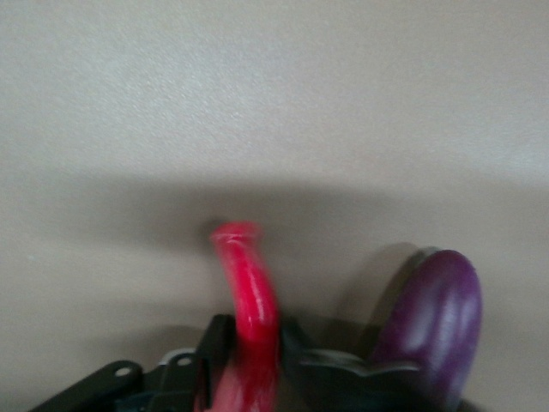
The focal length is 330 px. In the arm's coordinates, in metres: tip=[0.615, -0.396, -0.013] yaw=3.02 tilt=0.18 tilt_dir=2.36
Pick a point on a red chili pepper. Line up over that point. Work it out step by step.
Red chili pepper: at (246, 390)
Spot straight below the gripper: (256, 335)
Gap right in the picture ≈ -0.006 m
Gap up in the picture ≈ -0.006 m
Picture right, in the arm's axes = (cos(yaw), sin(yaw)) = (cos(3.02), sin(3.02)) = (-0.993, 0.121)
Picture up, in the arm's axes = (-sin(yaw), cos(yaw)) = (-0.121, -0.993)
Move = gap right × picture right + gap up × picture up = -0.006 × (-0.993, 0.121) + (-0.006) × (-0.121, -0.993) = (0.007, 0.005) m
Target = tip + move = (0.615, -0.396) + (0.007, 0.005) = (0.622, -0.391) m
Distance to move = √(0.007² + 0.005²) = 0.009 m
Lined up to begin with (within 0.02 m)? 0.009 < 0.02, so yes
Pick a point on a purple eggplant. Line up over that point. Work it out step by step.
Purple eggplant: at (431, 330)
Spot straight below the gripper: (256, 335)
Gap right in the picture ≈ 0.067 m
Gap up in the picture ≈ 0.019 m
Picture right, in the arm's axes = (cos(yaw), sin(yaw)) = (cos(3.02), sin(3.02)) = (-0.993, 0.121)
Picture up, in the arm's axes = (-sin(yaw), cos(yaw)) = (-0.121, -0.993)
Move = gap right × picture right + gap up × picture up = 0.067 × (-0.993, 0.121) + 0.019 × (-0.121, -0.993) = (-0.069, -0.011) m
Target = tip + move = (0.615, -0.396) + (-0.069, -0.011) = (0.546, -0.407) m
Distance to move = √((-0.069)² + (-0.011)²) = 0.070 m
Lined up to begin with (within 0.02 m)? 0.070 ≥ 0.02, so no
